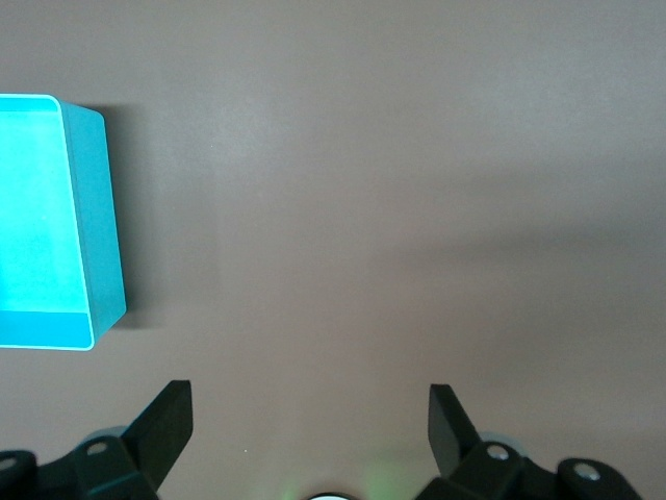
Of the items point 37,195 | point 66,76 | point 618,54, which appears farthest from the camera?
point 37,195

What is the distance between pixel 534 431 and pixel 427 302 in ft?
0.951

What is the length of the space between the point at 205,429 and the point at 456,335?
0.442m

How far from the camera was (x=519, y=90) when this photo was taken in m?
0.528

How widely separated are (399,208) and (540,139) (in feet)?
0.692

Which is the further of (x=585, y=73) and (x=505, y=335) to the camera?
(x=505, y=335)

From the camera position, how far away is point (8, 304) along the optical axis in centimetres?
63.2

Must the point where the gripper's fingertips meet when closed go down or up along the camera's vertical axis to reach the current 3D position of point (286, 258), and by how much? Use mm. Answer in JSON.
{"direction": "up", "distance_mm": 56}

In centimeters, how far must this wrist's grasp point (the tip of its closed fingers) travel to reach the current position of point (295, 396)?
51.9

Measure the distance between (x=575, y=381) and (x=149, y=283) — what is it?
0.681 metres

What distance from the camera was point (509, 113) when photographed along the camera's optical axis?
53.5 centimetres

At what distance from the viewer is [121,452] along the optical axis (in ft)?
0.348

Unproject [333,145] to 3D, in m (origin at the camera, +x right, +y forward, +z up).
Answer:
(-0.004, 0.554, 0.150)

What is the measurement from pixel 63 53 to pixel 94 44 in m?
0.045

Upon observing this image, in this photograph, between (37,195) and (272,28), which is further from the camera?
(37,195)

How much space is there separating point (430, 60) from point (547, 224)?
0.279 meters

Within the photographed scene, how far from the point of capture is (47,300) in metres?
0.629

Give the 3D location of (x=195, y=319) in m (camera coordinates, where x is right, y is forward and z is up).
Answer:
(-0.220, 0.627, -0.101)

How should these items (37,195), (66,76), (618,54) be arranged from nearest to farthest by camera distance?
(618,54)
(66,76)
(37,195)

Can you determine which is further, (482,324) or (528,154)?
(482,324)

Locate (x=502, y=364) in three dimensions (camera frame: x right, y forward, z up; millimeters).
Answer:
(258, 625, -171)

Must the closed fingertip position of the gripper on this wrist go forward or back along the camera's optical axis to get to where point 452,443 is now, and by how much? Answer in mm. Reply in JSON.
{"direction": "back", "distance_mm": 44}

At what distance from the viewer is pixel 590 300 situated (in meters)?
0.595

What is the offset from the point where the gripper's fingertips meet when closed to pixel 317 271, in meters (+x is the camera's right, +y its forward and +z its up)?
(-0.017, 0.435, 0.037)

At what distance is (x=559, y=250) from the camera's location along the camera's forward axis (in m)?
0.578

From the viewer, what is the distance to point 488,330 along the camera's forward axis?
61.2 centimetres

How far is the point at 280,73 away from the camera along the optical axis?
0.534m
